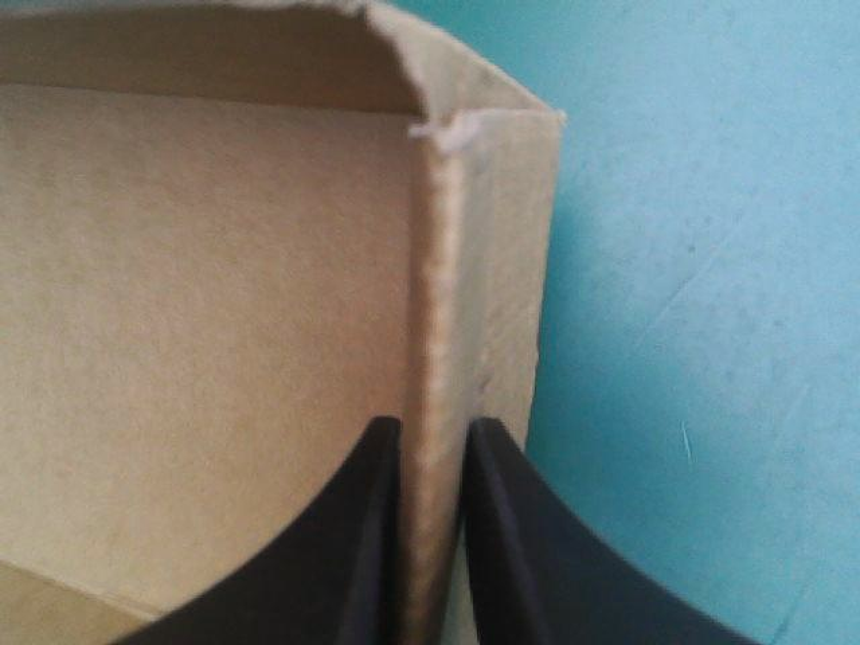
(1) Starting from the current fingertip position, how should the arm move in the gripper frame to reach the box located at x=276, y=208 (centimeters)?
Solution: 4.7cm left, 2.7cm up and 8.9cm forward.
